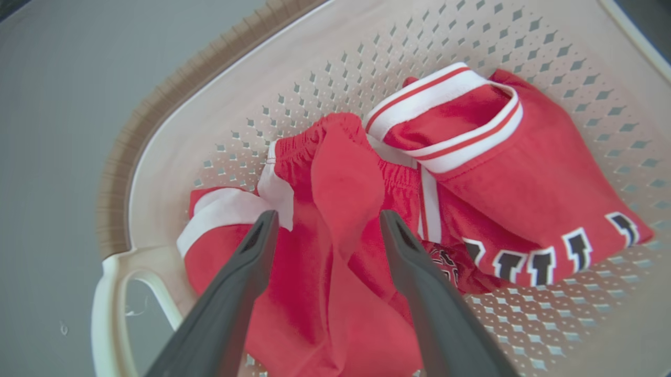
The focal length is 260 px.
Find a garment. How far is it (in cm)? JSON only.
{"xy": [537, 216], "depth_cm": 12.0}
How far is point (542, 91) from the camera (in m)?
0.184
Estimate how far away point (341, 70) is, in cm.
17.4
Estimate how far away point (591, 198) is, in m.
0.125
